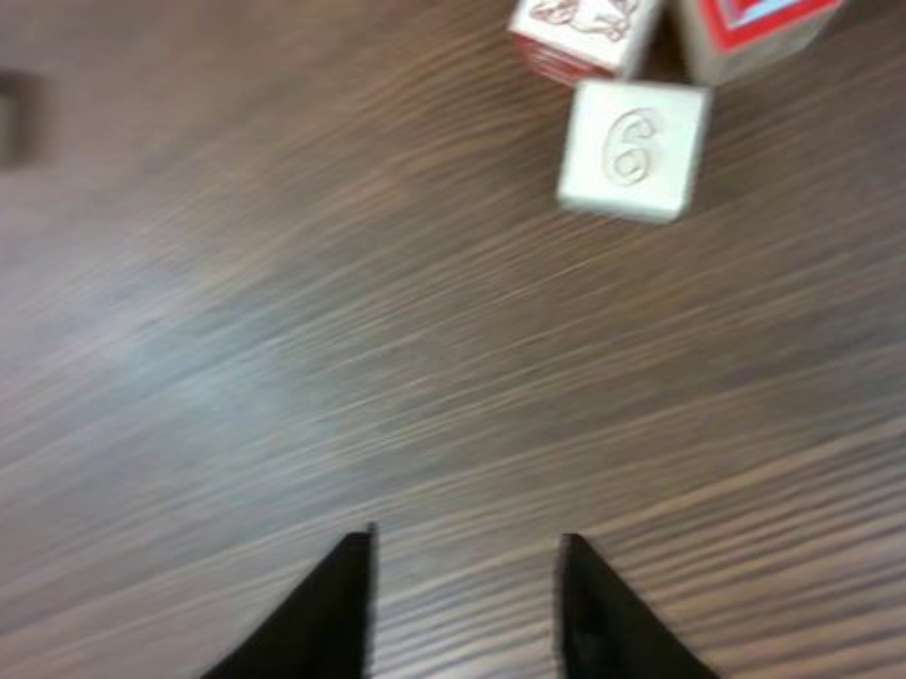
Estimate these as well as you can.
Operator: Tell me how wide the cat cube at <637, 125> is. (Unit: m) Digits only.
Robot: 0.031
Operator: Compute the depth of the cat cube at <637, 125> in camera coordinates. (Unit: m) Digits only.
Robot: 0.148
